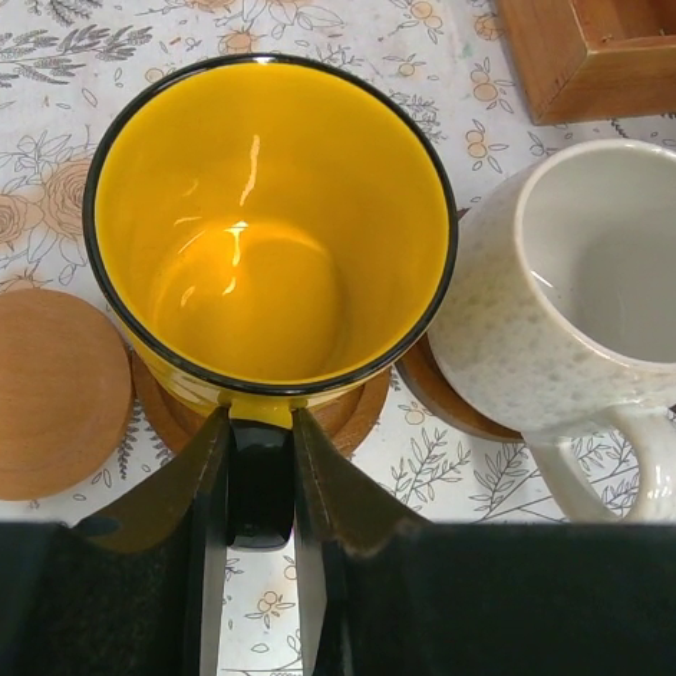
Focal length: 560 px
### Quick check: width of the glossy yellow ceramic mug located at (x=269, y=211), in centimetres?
8.6 centimetres

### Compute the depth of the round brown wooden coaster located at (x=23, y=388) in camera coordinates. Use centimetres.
23.1 centimetres

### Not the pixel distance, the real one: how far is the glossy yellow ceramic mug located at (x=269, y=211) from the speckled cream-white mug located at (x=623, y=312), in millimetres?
139 millimetres

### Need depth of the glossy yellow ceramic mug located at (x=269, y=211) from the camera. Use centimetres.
18.4 centimetres

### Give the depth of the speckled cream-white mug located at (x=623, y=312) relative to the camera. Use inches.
8.2 inches

